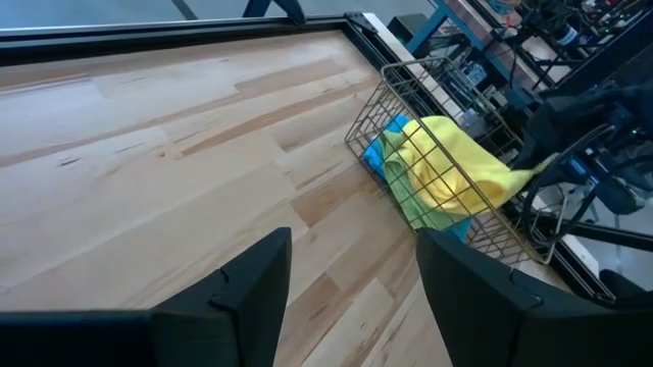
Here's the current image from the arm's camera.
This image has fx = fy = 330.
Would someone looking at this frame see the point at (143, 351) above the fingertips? no
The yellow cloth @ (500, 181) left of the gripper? no
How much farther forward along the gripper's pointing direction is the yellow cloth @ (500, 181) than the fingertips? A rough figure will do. about 0.27 m
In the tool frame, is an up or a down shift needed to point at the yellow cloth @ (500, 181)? down
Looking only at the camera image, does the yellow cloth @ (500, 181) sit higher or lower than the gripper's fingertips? higher
